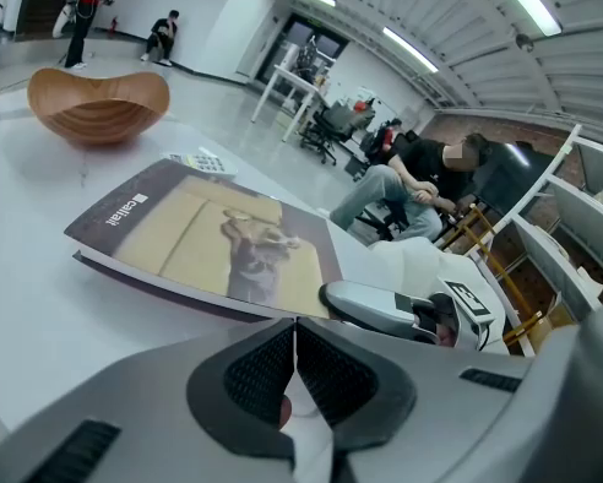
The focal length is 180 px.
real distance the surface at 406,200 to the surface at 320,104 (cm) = 246.7
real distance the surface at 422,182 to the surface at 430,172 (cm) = 16.8
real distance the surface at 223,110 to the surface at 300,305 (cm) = 247.6
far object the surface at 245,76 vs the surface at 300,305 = surface at 245,76
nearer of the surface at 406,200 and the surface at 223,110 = surface at 406,200
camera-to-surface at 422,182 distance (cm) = 103.7
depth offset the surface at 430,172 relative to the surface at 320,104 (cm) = -151.6
